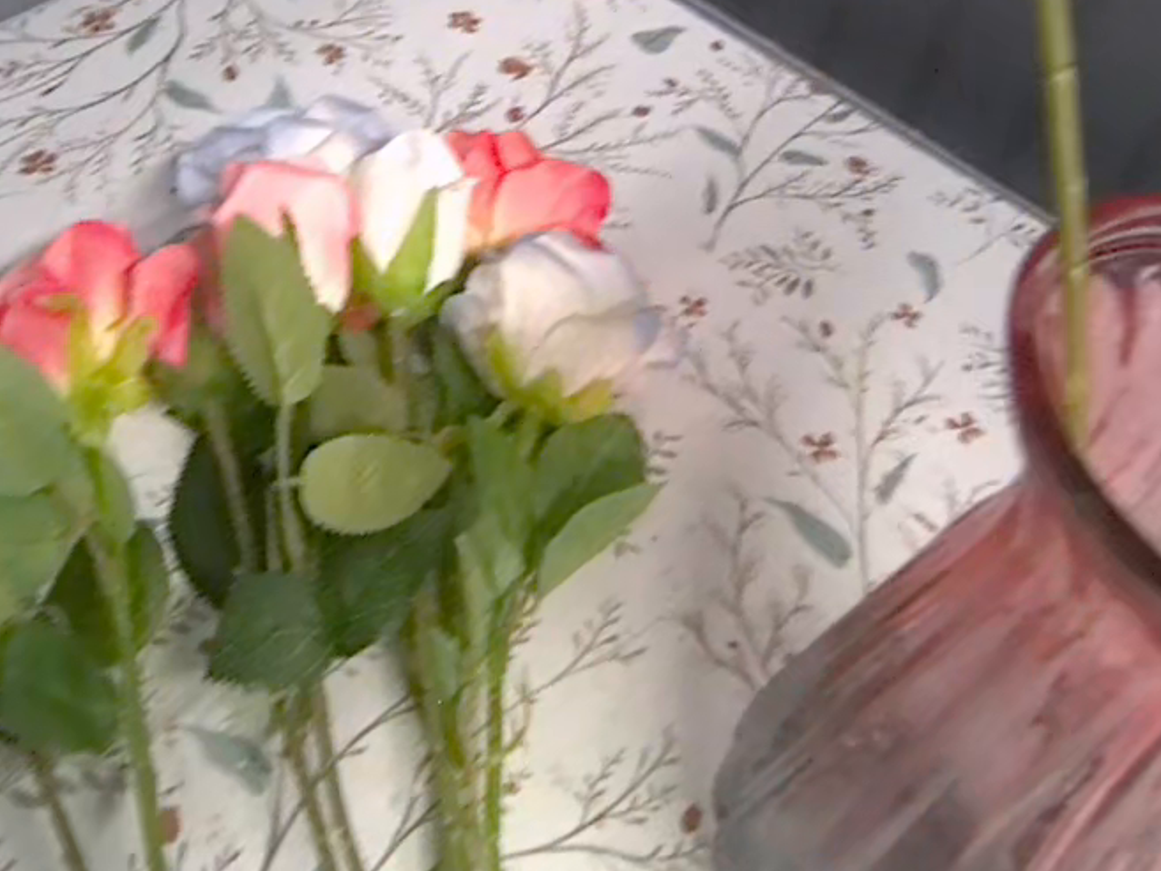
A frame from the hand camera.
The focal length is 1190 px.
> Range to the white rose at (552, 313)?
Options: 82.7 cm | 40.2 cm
40.2 cm
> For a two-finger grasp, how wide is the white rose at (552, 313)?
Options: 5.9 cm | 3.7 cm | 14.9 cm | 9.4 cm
5.9 cm
